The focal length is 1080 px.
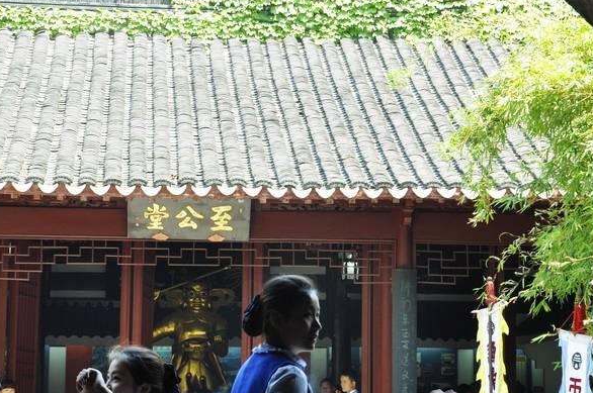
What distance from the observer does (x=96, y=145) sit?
1079 centimetres

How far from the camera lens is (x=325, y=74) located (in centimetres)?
1317

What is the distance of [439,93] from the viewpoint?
41.4 feet

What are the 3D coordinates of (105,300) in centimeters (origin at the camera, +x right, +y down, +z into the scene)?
(-247, 135, 1395)

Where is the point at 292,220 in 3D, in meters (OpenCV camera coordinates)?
(-0.04, 0.25, 10.93)

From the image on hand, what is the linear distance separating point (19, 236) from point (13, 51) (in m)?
3.57

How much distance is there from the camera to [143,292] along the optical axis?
11192 mm

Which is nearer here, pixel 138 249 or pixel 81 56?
pixel 138 249

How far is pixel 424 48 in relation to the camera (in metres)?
13.8

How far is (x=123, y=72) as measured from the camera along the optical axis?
511 inches

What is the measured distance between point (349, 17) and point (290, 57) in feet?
3.89

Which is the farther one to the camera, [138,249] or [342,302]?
[342,302]

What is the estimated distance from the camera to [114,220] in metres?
10.8

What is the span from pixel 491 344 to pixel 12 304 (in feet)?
17.5

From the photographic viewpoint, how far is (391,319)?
35.9 feet

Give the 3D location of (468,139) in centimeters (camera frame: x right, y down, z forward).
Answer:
(144, -47, 913)

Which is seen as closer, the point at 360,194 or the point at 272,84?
the point at 360,194

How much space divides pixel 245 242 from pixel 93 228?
1.57m

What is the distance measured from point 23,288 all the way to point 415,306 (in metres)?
4.70

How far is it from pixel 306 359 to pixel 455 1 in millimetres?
5083

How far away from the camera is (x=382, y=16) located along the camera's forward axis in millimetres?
14304
